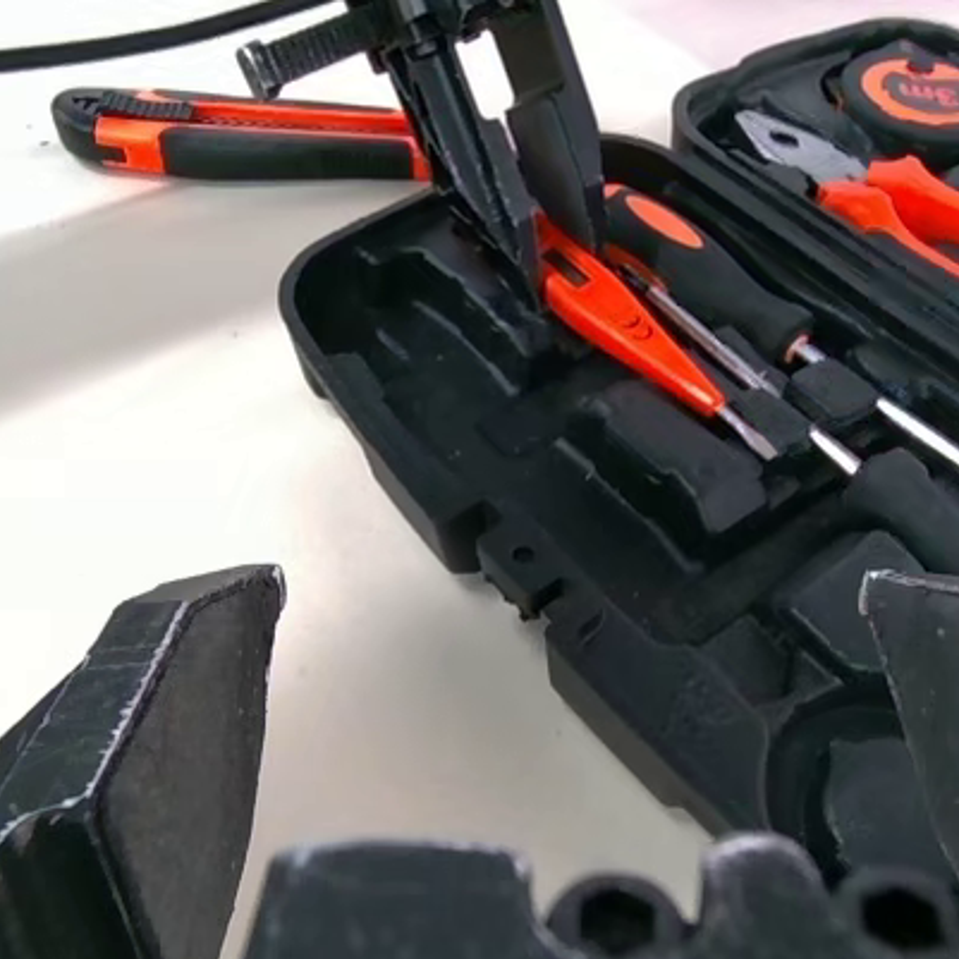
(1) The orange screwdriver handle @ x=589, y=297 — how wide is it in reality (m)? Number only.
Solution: 0.017
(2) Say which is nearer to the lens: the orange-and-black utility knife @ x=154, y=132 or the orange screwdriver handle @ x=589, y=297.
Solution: orange screwdriver handle
